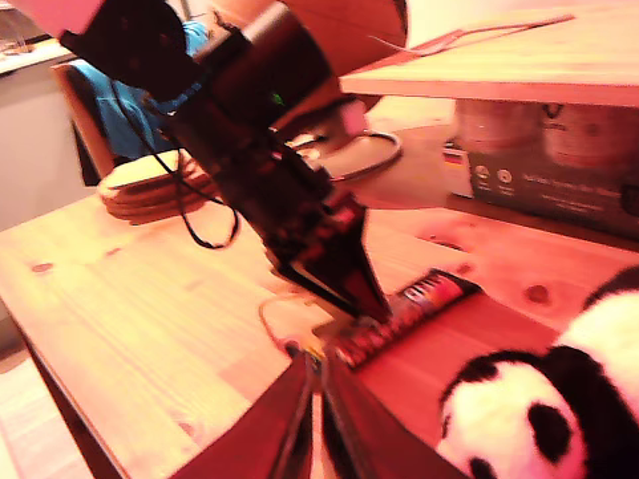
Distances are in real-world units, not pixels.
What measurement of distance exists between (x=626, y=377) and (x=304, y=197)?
0.723 feet

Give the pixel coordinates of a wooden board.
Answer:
[562,49]

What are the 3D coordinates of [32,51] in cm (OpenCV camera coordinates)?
(-97.0, -63.9, 203.5)

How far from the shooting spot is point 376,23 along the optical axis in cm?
69.1

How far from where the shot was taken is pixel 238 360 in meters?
0.467

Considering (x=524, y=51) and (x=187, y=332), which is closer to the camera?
(x=187, y=332)

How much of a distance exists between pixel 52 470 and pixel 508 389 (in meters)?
1.462

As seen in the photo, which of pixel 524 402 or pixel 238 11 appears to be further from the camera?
pixel 238 11

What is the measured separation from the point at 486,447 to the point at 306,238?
7.15 inches

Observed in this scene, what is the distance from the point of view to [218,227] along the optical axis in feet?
2.347

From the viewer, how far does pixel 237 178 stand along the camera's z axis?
16.11 inches

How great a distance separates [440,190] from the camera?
679mm

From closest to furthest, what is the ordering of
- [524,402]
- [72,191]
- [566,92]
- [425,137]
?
[524,402], [566,92], [425,137], [72,191]

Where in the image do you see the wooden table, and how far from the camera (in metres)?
(125, 323), 0.557 metres

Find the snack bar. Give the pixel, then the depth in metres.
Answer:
(404, 312), 0.451 metres

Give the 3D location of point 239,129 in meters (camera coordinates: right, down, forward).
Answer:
(-0.053, -0.074, 0.404)

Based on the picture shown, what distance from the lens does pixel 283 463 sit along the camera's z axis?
86 millimetres

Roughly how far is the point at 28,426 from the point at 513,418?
1674 millimetres

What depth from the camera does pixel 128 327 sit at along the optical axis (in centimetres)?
55.2

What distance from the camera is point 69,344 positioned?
0.545 meters
